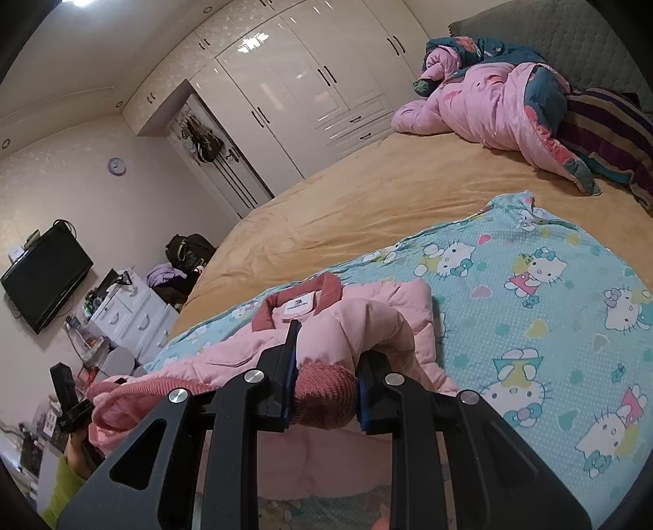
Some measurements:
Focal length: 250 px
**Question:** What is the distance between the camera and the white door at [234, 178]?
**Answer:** 2.97 meters

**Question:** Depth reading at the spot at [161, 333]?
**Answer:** 1.52 meters

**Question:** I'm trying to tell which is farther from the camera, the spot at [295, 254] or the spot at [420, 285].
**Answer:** the spot at [295, 254]

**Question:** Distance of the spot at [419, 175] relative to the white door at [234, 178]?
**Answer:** 2.77 meters

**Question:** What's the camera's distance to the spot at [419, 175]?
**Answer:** 0.80 meters

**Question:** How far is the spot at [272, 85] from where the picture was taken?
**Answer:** 1.97 meters

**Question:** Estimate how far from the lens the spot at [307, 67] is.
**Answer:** 1.86 meters

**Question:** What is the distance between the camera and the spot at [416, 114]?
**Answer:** 1.08 meters

